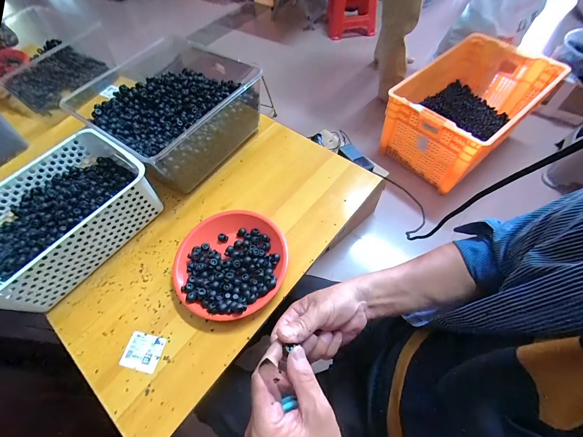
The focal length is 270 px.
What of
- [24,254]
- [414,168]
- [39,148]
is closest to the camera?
[24,254]

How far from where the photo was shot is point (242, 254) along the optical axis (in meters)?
0.469

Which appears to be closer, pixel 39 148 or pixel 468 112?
pixel 39 148

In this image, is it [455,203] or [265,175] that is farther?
[455,203]

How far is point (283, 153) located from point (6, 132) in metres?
0.682

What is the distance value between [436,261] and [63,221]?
24.28 inches

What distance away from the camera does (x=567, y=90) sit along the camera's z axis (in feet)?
3.964

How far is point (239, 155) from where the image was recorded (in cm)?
61.5

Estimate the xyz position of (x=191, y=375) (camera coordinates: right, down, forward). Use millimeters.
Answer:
(-151, 236, 404)

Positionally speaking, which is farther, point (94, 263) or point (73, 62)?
point (73, 62)

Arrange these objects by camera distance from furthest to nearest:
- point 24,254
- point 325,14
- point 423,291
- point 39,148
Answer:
point 325,14
point 39,148
point 24,254
point 423,291

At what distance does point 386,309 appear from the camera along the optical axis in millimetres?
348

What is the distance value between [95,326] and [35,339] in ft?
0.852

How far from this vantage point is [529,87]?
1.165 m

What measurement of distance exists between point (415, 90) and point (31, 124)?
53.73 inches

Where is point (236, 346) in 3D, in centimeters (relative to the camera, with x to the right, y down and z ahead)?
(-8.5, 20.0, 41.8)

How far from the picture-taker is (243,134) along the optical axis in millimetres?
608

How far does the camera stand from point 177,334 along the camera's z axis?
0.431 m

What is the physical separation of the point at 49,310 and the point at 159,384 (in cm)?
24.4

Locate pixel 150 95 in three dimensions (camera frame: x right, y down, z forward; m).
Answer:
(-0.327, -0.286, 0.623)

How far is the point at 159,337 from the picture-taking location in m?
0.431

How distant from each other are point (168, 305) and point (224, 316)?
0.114 meters

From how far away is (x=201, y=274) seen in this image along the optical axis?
0.459 m
